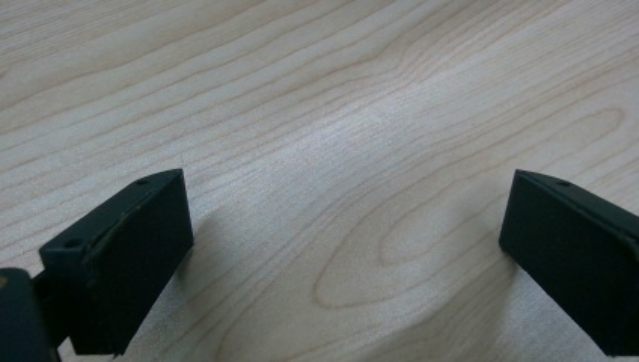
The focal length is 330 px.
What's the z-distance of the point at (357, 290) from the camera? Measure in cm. 5.9
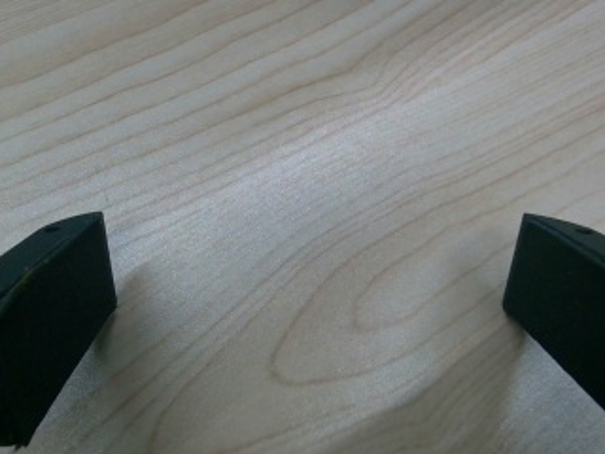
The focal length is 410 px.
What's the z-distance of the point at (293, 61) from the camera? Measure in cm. 8.4
